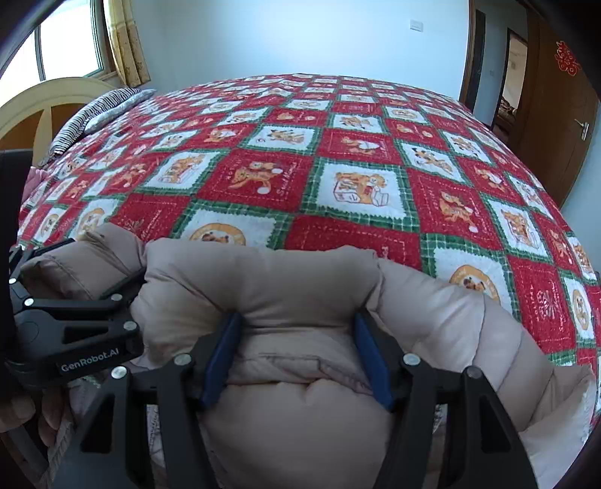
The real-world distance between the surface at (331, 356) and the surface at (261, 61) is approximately 2.01 metres.
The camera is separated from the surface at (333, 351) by 0.09 metres.
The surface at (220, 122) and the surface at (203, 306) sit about 0.35 metres from each other.
